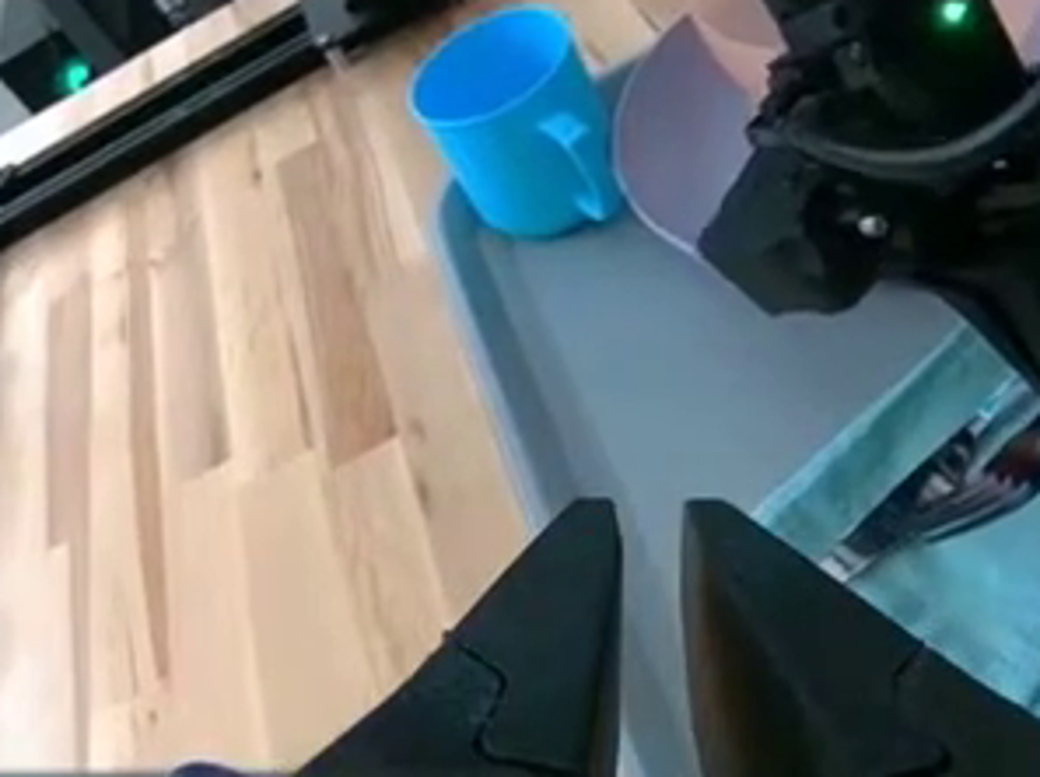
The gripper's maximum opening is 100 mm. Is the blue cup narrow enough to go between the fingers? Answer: yes
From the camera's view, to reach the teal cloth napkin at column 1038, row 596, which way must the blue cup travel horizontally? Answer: right
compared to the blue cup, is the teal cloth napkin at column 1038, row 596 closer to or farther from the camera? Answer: closer
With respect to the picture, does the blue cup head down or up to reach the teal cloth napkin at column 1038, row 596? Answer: down
